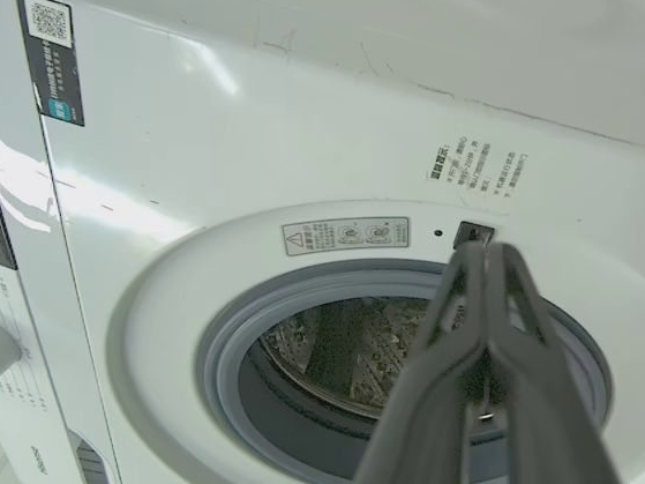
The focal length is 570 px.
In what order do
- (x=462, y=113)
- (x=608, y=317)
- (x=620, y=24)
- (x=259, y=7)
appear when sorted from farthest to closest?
(x=620, y=24)
(x=608, y=317)
(x=259, y=7)
(x=462, y=113)

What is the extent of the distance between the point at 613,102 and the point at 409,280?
0.570 feet

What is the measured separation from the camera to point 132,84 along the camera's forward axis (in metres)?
0.313

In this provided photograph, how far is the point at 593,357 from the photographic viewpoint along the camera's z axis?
402 millimetres

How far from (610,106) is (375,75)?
136 mm

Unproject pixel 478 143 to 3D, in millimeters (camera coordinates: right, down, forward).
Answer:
(78, -51, 285)

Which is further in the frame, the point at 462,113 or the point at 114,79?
the point at 114,79

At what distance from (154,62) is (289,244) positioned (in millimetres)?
135

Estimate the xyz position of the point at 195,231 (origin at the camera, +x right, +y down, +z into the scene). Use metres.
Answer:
(-0.073, -0.007, 0.370)

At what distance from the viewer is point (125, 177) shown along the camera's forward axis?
13.98 inches

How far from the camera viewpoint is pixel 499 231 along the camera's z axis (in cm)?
34.2

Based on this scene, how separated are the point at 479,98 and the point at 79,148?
218 millimetres

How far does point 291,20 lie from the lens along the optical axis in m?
0.308

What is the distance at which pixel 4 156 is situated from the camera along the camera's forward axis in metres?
0.369

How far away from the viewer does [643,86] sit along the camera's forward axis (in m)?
0.328

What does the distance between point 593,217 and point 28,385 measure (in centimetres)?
47.0

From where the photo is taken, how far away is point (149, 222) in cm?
37.5

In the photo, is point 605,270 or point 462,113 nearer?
point 462,113

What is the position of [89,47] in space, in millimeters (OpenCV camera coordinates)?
(-108, -93, 305)

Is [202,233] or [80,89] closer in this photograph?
[80,89]

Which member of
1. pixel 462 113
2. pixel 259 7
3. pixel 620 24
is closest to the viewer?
pixel 462 113

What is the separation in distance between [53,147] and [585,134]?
11.25 inches

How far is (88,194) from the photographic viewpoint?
371mm
